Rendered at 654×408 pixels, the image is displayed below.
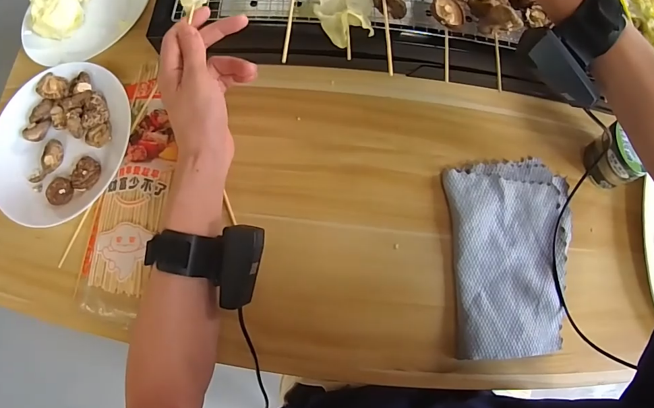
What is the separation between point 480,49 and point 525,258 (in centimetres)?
21.7

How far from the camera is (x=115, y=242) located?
374 millimetres

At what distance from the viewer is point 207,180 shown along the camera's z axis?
0.331 meters

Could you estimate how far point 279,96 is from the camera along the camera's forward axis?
43.2 cm

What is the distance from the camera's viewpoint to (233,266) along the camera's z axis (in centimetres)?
33.4

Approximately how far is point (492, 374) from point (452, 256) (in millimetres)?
123

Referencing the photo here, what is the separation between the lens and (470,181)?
1.339 feet

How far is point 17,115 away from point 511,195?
0.574 meters

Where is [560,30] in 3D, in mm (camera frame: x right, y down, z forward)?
(179, -122, 250)

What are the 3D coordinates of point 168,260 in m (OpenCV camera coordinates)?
(-0.128, 0.047, 0.319)

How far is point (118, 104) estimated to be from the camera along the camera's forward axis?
0.396m

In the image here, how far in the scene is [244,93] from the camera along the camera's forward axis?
42.7 cm

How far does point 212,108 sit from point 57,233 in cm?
23.6

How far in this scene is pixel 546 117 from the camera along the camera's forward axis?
1.441ft

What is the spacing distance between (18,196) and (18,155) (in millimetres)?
54

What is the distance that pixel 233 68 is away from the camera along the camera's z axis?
1.202ft

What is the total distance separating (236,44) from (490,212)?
35.5 cm

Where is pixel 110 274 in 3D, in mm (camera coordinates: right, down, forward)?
(-214, 72, 370)
